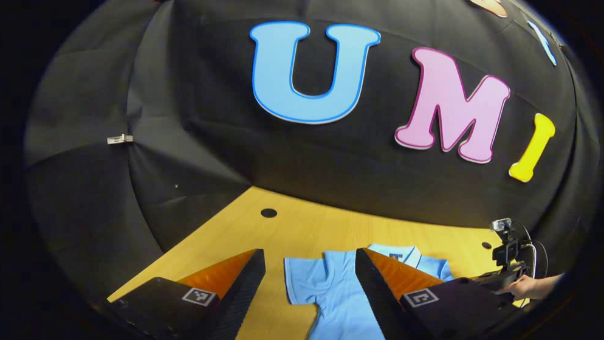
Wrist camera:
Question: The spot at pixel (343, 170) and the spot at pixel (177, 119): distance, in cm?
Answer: approx 59.9 cm

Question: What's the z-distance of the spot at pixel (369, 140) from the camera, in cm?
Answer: 48.6 cm, roughly.

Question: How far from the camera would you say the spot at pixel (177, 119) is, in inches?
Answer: About 22.7 in from the camera.

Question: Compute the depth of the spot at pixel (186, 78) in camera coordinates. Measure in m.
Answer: Roughly 0.501 m from the viewpoint.

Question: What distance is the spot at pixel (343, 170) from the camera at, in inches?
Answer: Roughly 22.3 in.

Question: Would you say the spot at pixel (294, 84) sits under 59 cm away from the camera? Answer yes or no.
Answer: yes

